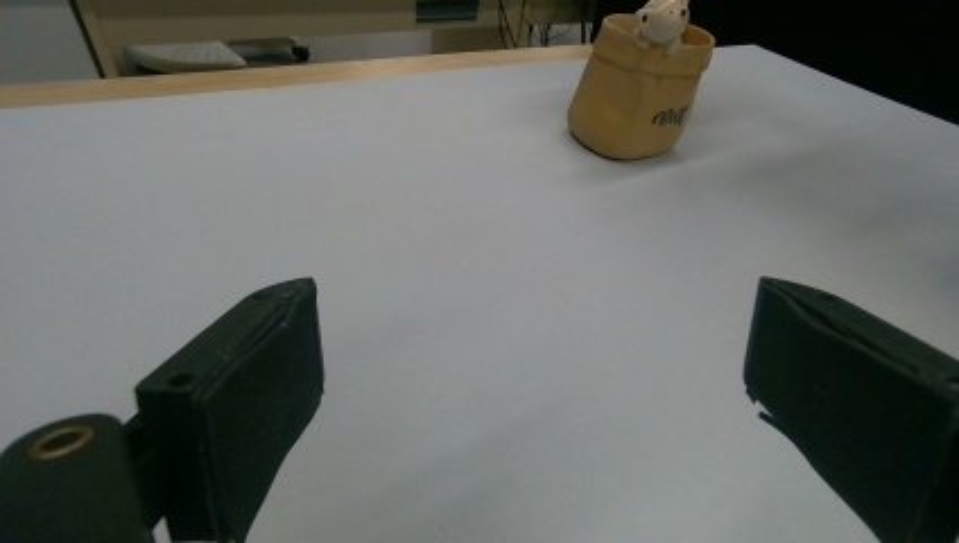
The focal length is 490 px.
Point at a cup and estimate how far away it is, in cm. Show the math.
Location: (636, 102)
Edges: (585, 68), (691, 106)
Span in pixels = √((691 - 585)² + (106 - 68)²) = 113 px
Real span ≈ 7.5 cm
Depth = focal length × real span / span in pixels = 490 × 7.5 / 113 = 32.5 cm
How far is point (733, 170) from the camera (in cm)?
34.9
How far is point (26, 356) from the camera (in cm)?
17.1
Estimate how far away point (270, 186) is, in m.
0.27
